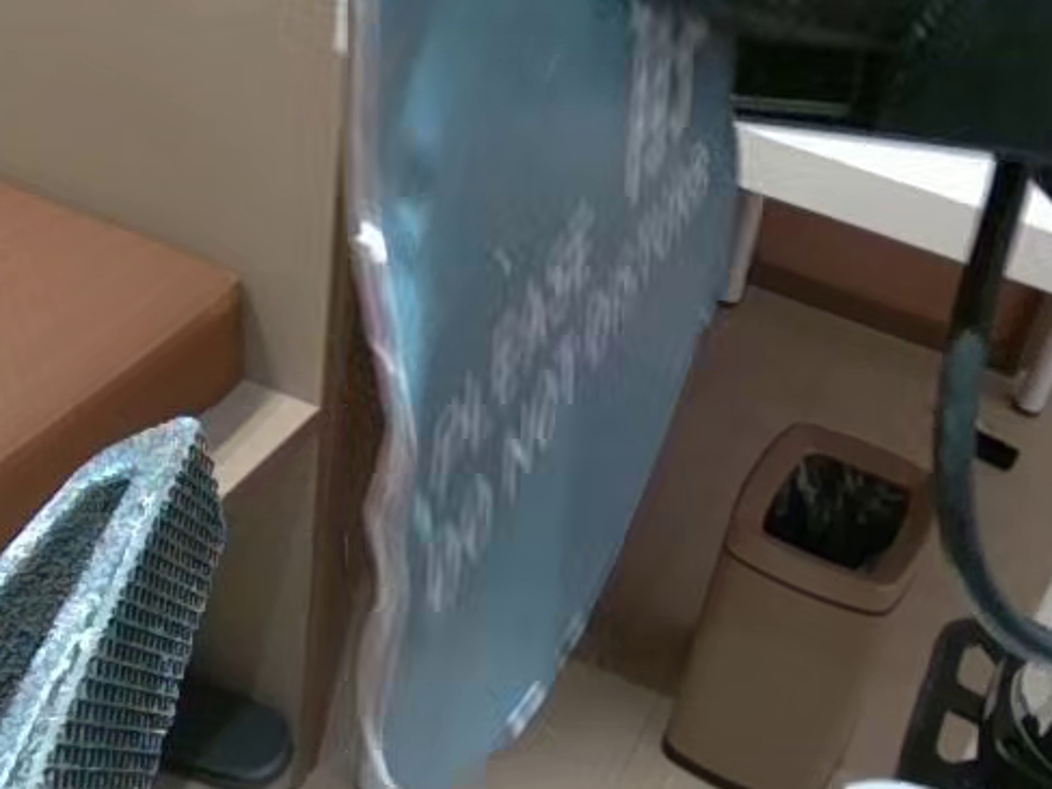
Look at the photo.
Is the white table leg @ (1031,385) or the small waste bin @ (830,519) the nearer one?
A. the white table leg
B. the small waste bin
B

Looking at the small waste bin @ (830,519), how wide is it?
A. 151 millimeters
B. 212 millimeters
A

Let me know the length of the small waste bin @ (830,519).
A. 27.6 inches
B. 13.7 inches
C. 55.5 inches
B

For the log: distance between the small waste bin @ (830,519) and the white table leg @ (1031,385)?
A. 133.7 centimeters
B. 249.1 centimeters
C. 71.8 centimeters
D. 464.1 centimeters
C

